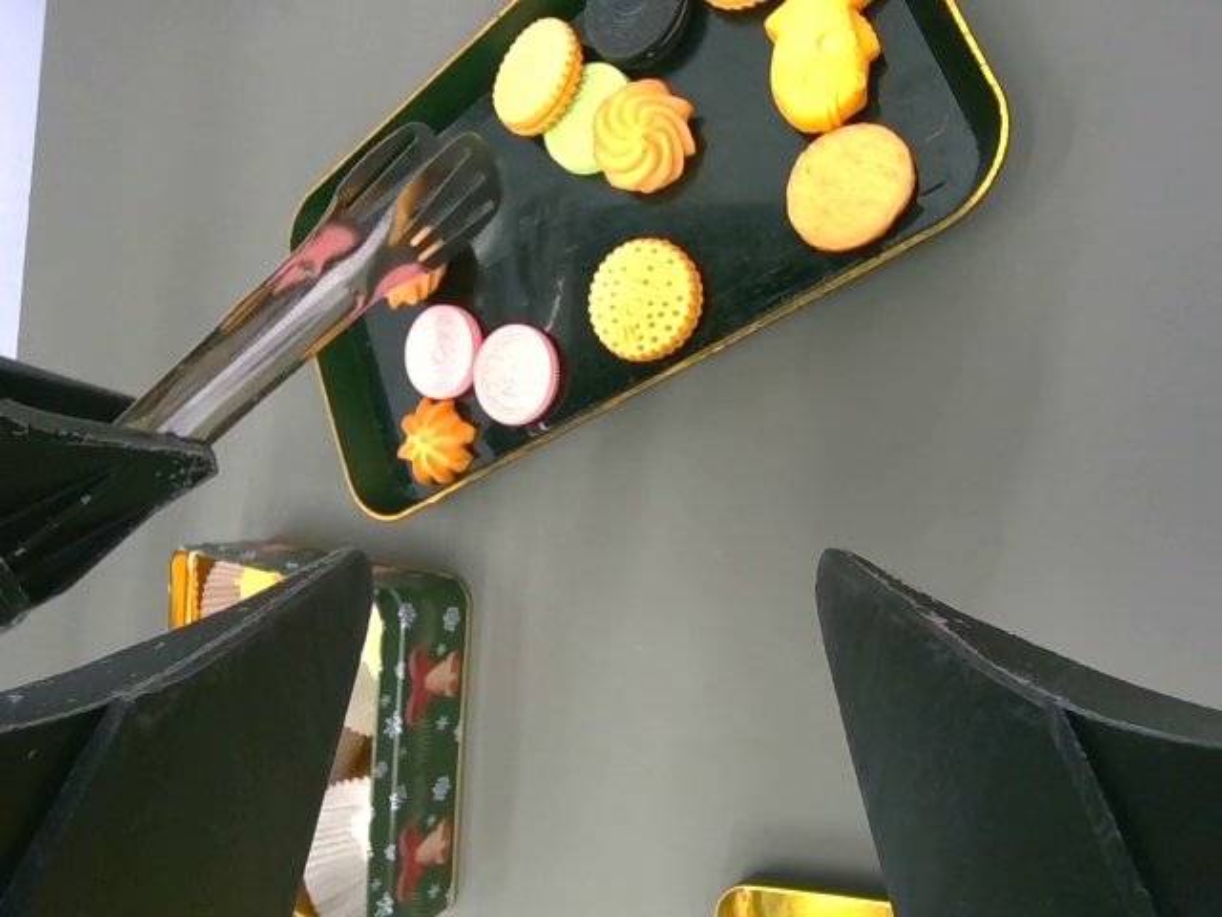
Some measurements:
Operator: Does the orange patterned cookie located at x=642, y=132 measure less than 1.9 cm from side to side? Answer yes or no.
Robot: no
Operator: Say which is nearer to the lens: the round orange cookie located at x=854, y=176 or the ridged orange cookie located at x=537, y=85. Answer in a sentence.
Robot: Between the round orange cookie located at x=854, y=176 and the ridged orange cookie located at x=537, y=85, the one more in the foreground is the round orange cookie.
